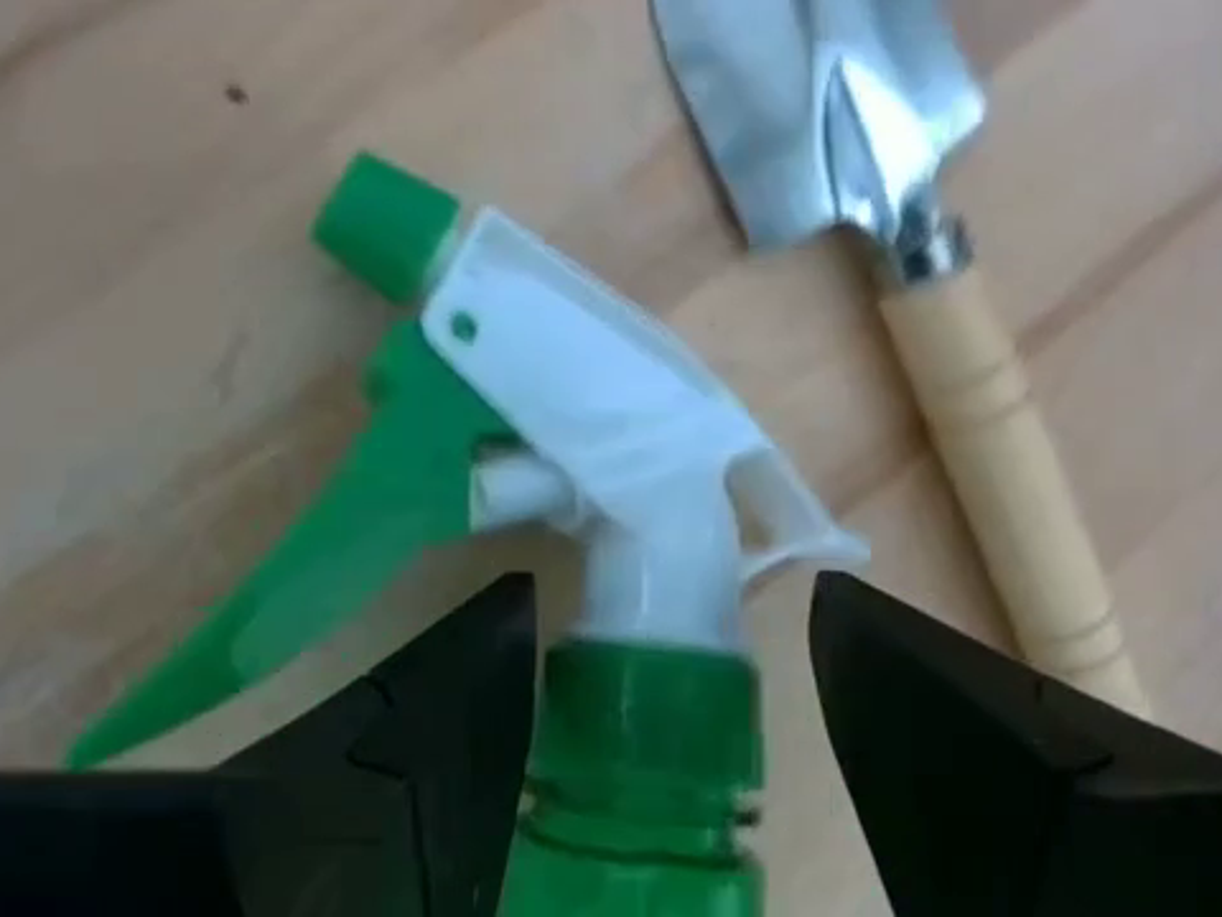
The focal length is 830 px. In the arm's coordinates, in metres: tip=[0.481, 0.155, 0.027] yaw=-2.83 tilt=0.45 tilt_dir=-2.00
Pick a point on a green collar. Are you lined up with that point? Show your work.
Green collar: at (625, 727)
Where the gripper would land: (669, 606)
Gap right in the picture: about -0.012 m
Gap up in the picture: about -0.010 m
Picture right, in the arm's axes = (cos(yaw), sin(yaw)) = (cos(-2.83), sin(-2.83)) = (-0.952, -0.307)
Picture up, in the arm's axes = (-sin(yaw), cos(yaw)) = (0.307, -0.952)
Move = gap right * picture right + gap up * picture up = -0.012 * (-0.952, -0.307) + (-0.010) * (0.307, -0.952) = (0.008, 0.013) m
Target = tip + move = (0.481, 0.155) + (0.008, 0.013) = (0.489, 0.168) m
Length of the move = sqrt(0.008^2 + 0.013^2) = 0.015 m
Lined up (within 0.02 m)? 0.015 < 0.02, so yes
